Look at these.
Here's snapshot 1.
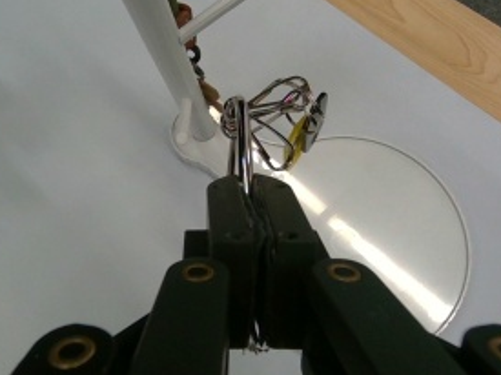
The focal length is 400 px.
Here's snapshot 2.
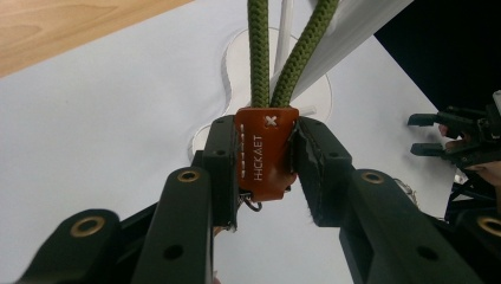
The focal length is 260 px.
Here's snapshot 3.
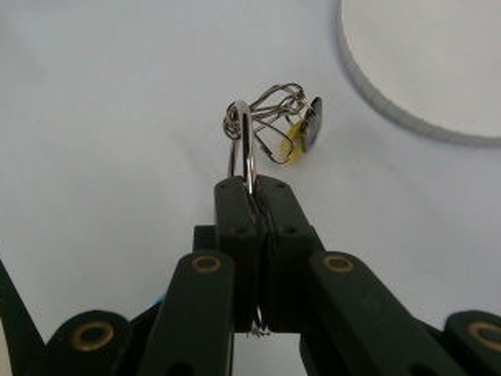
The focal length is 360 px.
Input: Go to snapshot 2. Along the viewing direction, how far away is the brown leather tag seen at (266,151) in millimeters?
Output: 104 millimetres.
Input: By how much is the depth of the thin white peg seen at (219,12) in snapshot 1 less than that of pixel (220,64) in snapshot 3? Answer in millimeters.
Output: 52 millimetres.
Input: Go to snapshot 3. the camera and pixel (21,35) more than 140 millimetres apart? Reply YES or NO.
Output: YES.
